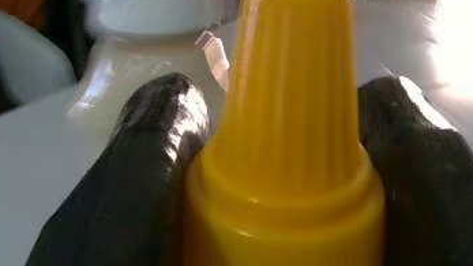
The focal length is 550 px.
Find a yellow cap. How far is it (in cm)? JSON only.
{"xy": [285, 193], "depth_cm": 6.7}
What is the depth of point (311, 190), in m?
0.067
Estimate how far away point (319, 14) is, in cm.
6.7
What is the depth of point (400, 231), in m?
0.072
